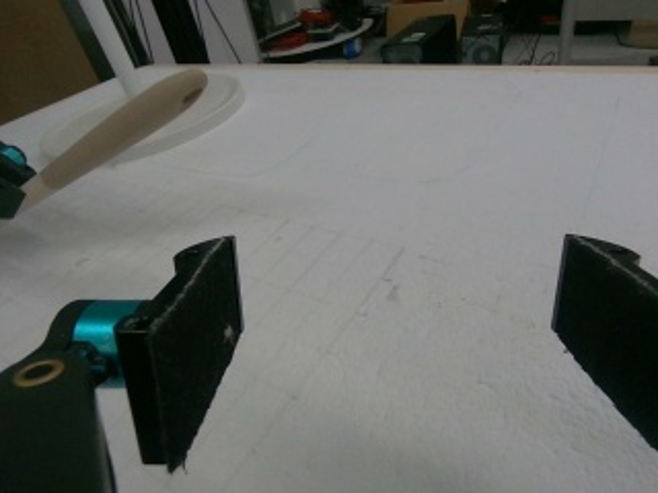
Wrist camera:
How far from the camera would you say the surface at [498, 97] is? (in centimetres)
It's about 35.3 cm away.
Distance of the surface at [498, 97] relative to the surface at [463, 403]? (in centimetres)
Approximately 27.9 cm.
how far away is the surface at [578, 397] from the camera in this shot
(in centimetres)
About 14.7 cm.
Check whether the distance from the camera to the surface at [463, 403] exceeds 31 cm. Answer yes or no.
No.
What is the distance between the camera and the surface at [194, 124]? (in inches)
I'd say 16.3 in.
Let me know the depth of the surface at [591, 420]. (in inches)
Close to 5.5 in.
